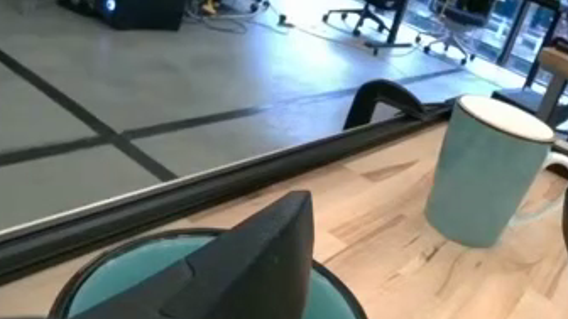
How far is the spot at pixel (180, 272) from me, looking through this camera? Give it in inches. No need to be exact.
3 inches

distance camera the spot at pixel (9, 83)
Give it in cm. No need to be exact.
243 centimeters

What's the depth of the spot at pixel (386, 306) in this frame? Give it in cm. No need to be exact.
39 centimeters

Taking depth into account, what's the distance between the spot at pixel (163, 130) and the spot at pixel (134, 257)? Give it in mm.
2192 millimeters

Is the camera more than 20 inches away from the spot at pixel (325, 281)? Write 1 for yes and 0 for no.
0

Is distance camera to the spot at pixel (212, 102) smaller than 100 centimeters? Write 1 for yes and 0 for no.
0

